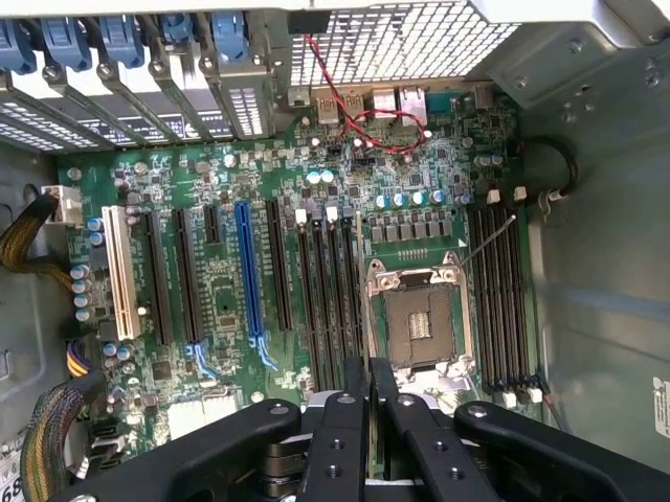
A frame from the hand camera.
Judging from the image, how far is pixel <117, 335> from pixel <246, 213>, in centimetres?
11.8
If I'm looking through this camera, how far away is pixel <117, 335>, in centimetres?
27.3
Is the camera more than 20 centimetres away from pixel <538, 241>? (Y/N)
Y
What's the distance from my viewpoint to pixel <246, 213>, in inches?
10.9
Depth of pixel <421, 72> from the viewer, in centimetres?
24.8
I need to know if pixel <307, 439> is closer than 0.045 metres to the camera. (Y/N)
N
